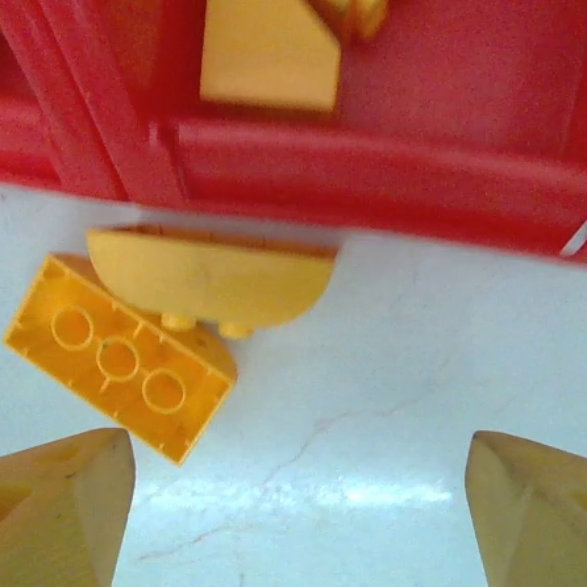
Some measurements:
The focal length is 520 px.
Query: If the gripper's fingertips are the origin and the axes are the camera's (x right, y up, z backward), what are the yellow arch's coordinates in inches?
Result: -0.9, 1.3, -1.4
